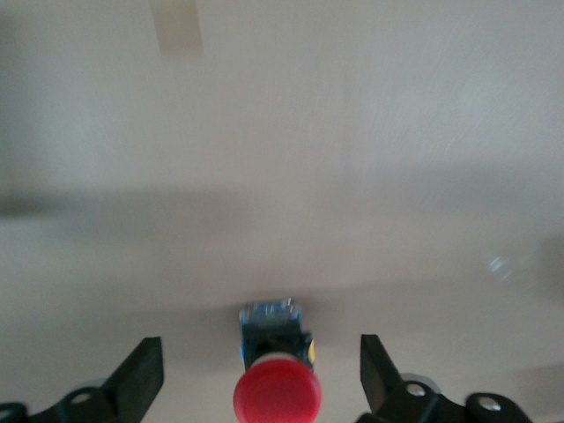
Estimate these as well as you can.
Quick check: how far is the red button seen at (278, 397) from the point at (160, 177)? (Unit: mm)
The red button seen at (278, 397) and the point at (160, 177) sit about 131 mm from each other.

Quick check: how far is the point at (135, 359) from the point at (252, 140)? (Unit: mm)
The point at (135, 359) and the point at (252, 140) sit about 126 mm from each other.

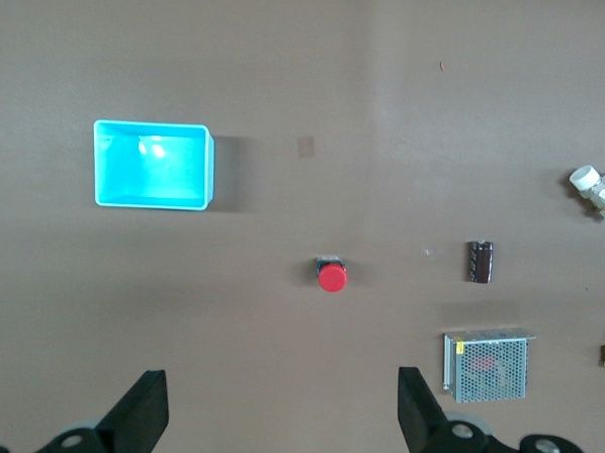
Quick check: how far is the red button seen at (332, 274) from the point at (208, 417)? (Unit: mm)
The red button seen at (332, 274) and the point at (208, 417) sit about 321 mm from each other.

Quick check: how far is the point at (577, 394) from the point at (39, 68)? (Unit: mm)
The point at (577, 394) and the point at (39, 68) sit about 971 mm from each other.

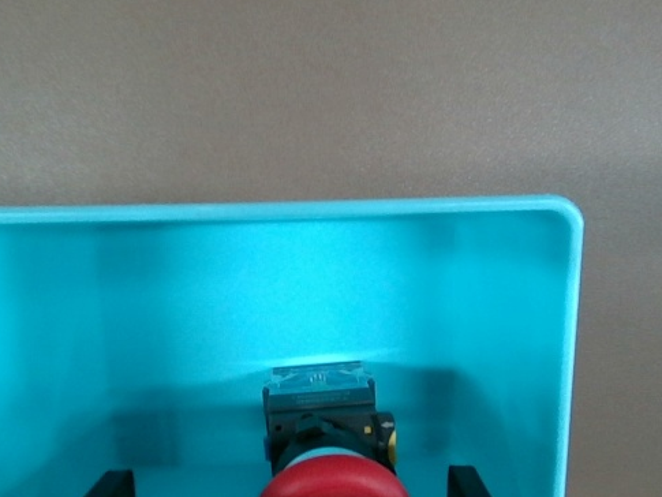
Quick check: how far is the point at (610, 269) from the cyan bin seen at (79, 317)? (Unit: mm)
The point at (610, 269) and the cyan bin seen at (79, 317) sit about 190 mm from each other.

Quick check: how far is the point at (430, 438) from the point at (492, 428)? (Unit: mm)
The point at (430, 438) and the point at (492, 428) sit about 36 mm from each other.

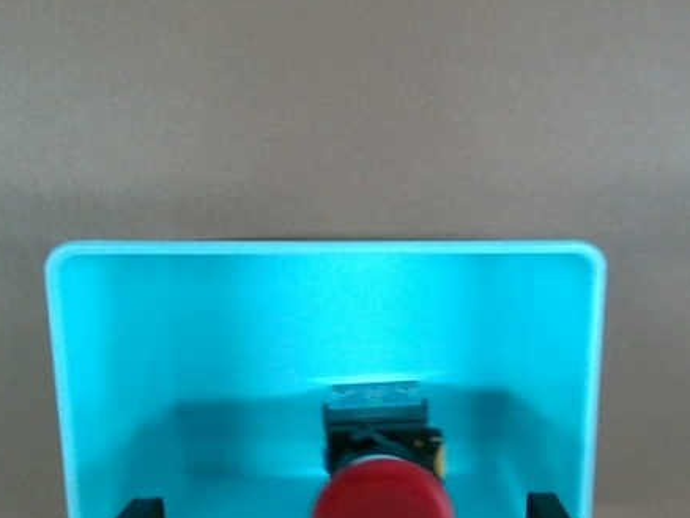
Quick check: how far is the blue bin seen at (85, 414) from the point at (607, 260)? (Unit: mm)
The blue bin seen at (85, 414) and the point at (607, 260) sit about 183 mm from each other.

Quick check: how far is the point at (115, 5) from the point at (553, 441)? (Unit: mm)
The point at (115, 5) and the point at (553, 441) sit about 207 mm from each other.

